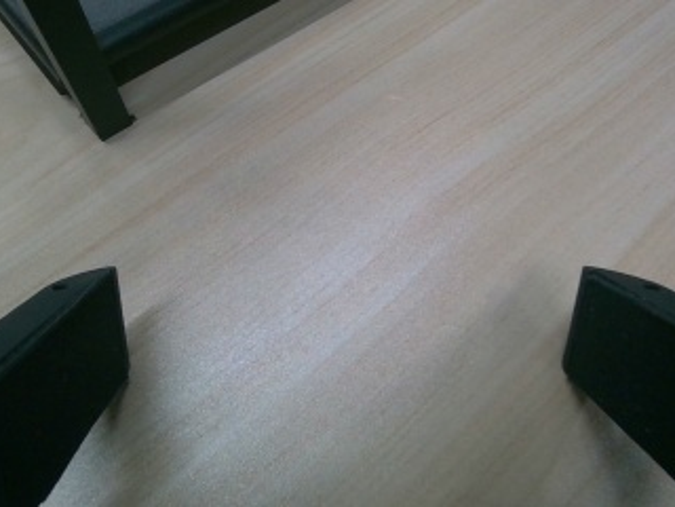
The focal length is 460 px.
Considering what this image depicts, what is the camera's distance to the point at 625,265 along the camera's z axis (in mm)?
138

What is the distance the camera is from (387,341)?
0.404ft

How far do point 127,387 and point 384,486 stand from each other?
63mm

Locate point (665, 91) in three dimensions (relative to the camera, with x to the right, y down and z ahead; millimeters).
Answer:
(114, -56, 169)

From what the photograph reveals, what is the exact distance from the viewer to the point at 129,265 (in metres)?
0.130

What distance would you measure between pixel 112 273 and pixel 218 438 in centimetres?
4.9

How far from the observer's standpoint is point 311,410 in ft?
0.375

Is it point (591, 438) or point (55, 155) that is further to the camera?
point (55, 155)

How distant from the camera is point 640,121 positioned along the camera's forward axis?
6.35 inches

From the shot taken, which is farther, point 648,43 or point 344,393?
point 648,43

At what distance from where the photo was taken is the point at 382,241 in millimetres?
135

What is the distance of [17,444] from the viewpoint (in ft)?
0.200

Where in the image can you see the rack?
[100, 113]

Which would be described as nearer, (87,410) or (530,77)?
(87,410)

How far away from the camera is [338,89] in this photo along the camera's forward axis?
16.4 cm

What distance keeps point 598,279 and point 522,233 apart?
5.3 cm

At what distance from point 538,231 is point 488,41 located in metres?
0.085

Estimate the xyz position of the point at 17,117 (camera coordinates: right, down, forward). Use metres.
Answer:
(-0.115, -0.049, 0.154)
